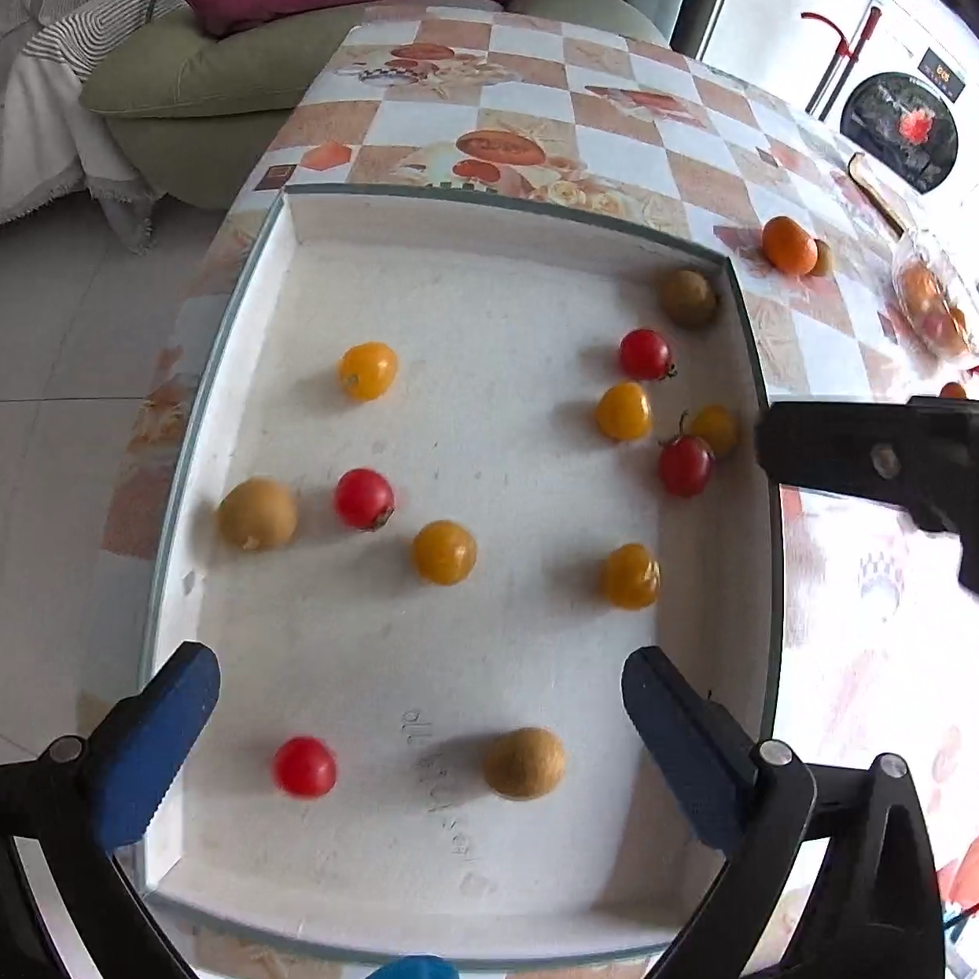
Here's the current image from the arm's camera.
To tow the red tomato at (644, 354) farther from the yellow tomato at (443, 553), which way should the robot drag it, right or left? Right.
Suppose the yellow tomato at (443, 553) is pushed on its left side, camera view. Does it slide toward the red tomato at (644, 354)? Yes.
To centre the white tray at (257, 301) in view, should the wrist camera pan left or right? Left.
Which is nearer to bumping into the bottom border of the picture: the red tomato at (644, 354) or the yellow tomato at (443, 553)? The yellow tomato.
